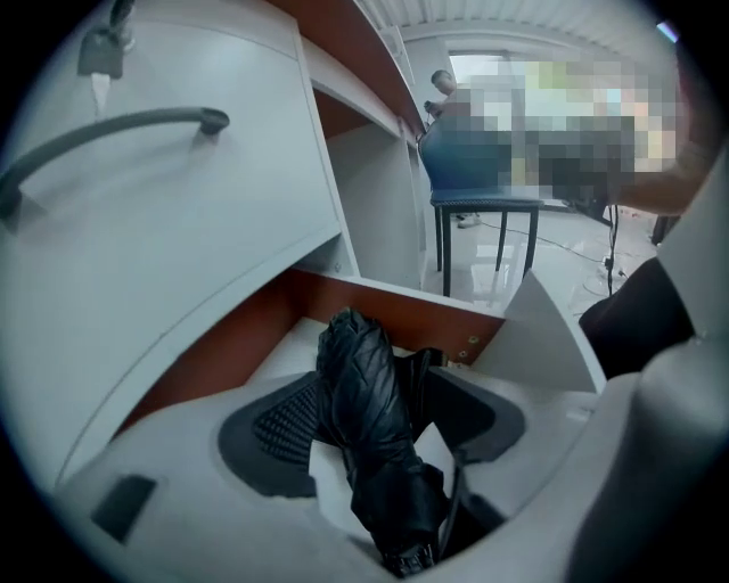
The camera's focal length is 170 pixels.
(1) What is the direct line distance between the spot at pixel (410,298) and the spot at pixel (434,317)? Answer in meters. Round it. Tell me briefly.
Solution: ~0.03 m
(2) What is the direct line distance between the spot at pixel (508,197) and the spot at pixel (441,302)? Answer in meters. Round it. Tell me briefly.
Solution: ~0.55 m
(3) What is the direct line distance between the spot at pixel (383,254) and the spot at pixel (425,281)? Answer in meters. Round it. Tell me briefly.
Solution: ~0.34 m
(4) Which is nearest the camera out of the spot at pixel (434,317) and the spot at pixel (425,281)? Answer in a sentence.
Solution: I'd say the spot at pixel (434,317).
